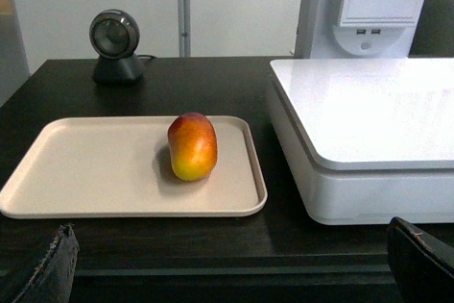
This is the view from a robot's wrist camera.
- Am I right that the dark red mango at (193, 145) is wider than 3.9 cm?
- yes
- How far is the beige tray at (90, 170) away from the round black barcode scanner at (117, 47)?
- about 30.8 cm
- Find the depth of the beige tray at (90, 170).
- about 49.0 cm
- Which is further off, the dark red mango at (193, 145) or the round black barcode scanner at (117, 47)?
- the round black barcode scanner
